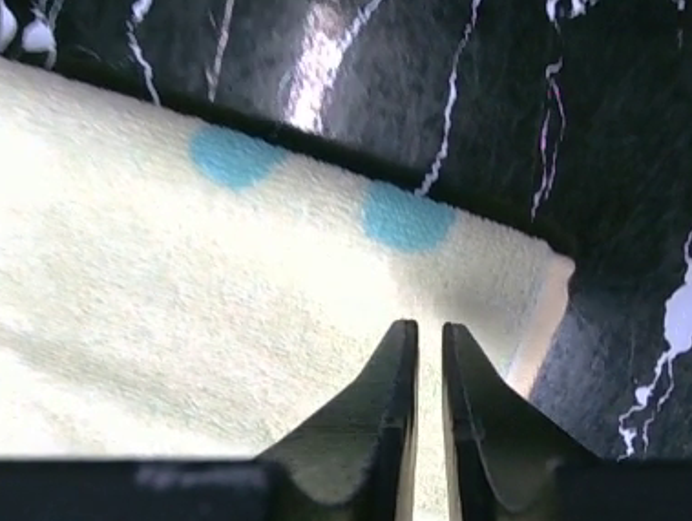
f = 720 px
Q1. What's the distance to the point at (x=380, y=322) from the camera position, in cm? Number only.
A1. 18.1

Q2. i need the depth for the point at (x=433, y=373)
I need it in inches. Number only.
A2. 7.1

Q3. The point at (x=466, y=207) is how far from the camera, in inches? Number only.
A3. 6.5

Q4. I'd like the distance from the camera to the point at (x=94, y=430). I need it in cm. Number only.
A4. 21.8

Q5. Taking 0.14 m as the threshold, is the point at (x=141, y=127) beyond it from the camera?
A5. Yep.

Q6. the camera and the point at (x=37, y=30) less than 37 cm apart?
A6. Yep.

